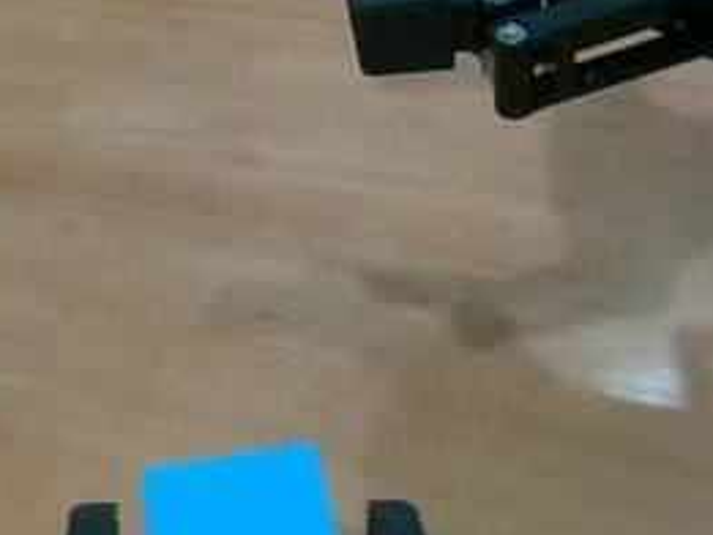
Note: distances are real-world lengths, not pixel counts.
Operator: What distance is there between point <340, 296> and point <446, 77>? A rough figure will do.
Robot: Roughly 95 mm.
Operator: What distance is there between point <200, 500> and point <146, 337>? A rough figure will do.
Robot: Roughly 132 mm.
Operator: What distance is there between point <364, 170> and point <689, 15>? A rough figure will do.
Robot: Roughly 155 mm.
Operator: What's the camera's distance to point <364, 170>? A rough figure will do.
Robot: Roughly 337 mm.
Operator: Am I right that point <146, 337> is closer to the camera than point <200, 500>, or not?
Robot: Nope.
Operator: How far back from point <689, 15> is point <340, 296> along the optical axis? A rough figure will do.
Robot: Roughly 116 mm.
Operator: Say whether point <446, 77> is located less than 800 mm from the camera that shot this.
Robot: Yep.
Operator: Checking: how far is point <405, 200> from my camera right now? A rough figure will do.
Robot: Roughly 330 mm.
